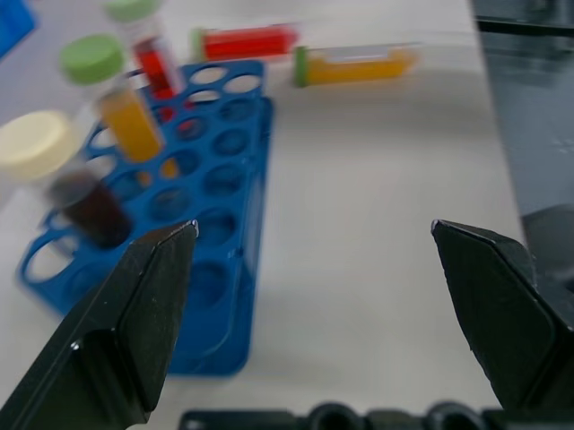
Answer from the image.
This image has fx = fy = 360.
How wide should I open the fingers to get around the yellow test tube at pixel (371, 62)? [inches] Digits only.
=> 1.2
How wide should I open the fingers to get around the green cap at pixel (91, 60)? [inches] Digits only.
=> 1.4
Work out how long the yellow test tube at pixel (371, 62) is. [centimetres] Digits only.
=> 11.1
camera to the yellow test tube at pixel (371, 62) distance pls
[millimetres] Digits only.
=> 326
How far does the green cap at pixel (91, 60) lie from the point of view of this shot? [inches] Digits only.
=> 7.7
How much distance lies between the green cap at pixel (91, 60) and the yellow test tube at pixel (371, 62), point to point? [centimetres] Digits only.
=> 23.6
